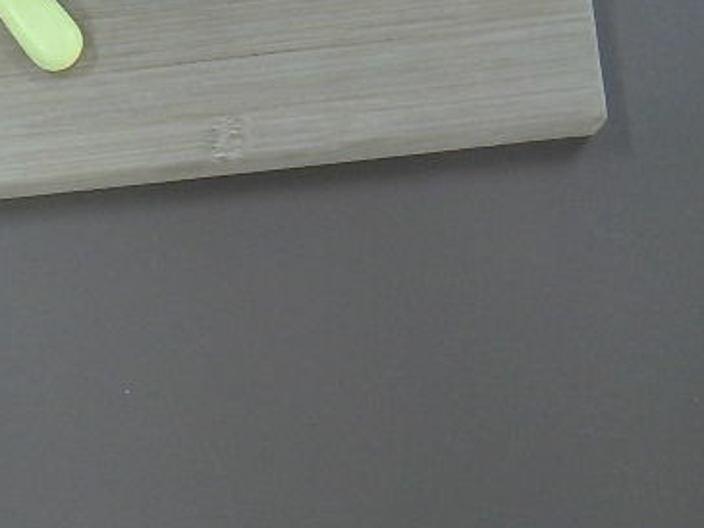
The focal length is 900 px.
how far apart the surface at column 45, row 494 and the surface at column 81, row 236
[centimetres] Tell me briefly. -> I'd say 10.4 centimeters.
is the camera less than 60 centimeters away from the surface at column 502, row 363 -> Yes
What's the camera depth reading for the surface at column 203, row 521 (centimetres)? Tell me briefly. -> Its depth is about 33.7 centimeters.
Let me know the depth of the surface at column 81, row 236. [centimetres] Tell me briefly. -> About 35.4 centimeters from the camera.
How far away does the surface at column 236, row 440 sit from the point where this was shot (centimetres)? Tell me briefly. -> Roughly 34.2 centimeters.
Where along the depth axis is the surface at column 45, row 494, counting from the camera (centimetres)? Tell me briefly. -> I'd say 33.6 centimeters.
